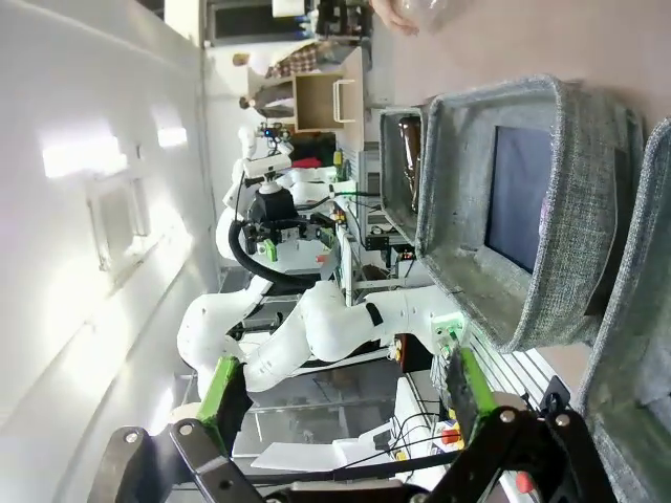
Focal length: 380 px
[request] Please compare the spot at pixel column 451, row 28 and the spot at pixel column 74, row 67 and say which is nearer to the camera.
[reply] Pretty sure it's the spot at pixel column 451, row 28.
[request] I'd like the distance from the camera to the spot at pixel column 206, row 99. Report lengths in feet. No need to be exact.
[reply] The camera is 16 ft from the spot at pixel column 206, row 99.
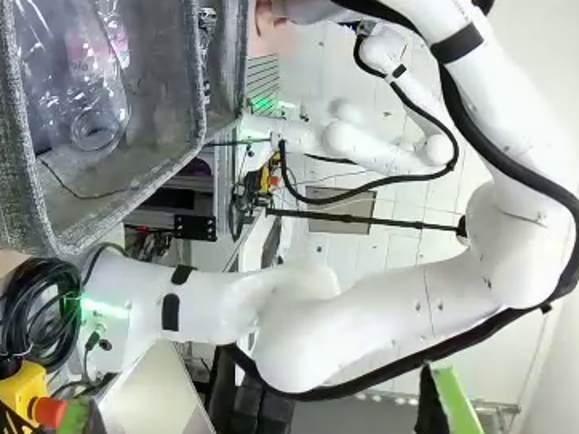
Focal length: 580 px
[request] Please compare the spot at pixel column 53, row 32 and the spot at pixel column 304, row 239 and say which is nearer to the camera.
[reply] Pretty sure it's the spot at pixel column 53, row 32.
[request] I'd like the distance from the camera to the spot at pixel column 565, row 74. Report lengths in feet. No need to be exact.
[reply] The camera is 10 ft from the spot at pixel column 565, row 74.
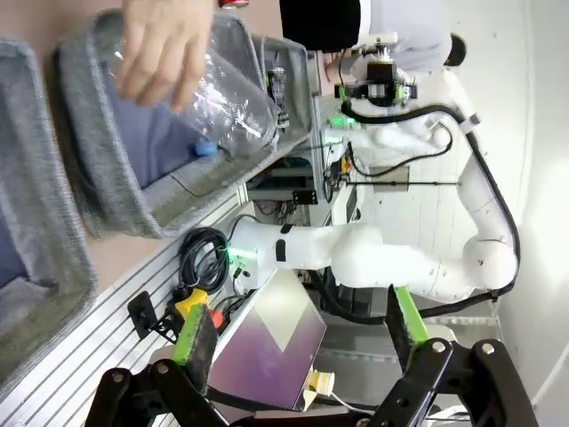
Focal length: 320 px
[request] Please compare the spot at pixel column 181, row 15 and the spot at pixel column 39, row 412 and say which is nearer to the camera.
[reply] Pretty sure it's the spot at pixel column 181, row 15.
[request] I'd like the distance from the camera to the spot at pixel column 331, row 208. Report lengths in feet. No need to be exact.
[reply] The camera is 6 ft from the spot at pixel column 331, row 208.
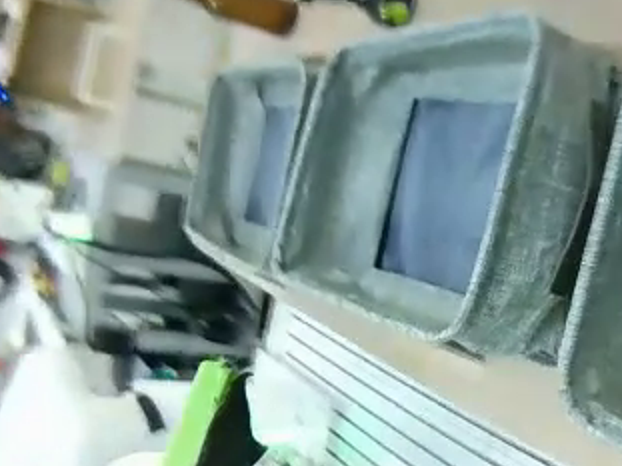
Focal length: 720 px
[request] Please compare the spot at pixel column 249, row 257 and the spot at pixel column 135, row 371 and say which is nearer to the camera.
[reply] Pretty sure it's the spot at pixel column 249, row 257.
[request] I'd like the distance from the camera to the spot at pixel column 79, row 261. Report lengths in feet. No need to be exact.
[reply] The camera is 7 ft from the spot at pixel column 79, row 261.
